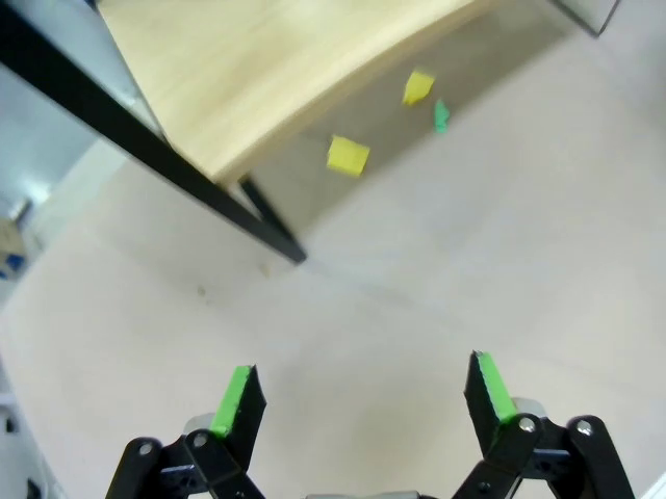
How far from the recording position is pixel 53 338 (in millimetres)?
340

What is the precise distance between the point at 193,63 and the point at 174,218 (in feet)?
0.65

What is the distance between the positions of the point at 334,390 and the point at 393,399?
0.05m

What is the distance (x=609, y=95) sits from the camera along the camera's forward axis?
290mm

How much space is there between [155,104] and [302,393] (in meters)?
0.24

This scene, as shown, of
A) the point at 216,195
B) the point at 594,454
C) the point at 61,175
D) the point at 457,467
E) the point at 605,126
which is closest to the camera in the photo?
the point at 594,454

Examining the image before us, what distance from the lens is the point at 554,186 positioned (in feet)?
0.94

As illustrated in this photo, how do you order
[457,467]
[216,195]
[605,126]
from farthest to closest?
[605,126], [457,467], [216,195]

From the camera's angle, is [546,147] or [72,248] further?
[72,248]

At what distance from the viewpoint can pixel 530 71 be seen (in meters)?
0.31

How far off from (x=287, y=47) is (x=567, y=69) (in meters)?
0.31

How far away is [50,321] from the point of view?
1.128 feet

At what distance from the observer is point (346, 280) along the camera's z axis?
303 millimetres

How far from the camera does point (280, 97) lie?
0.501ft

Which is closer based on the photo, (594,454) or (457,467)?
(594,454)

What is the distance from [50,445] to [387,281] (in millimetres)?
440

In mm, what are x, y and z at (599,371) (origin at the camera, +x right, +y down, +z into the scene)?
(230, 100, 256)

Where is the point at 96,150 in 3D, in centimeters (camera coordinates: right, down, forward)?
(-114.1, -50.6, 151.3)

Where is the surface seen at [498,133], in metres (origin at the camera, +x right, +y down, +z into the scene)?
(0.148, -0.109, 0.303)

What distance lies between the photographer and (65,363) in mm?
332

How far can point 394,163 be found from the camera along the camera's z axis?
1.026ft

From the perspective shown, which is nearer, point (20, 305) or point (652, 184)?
point (652, 184)

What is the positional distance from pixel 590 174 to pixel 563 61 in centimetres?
12.9
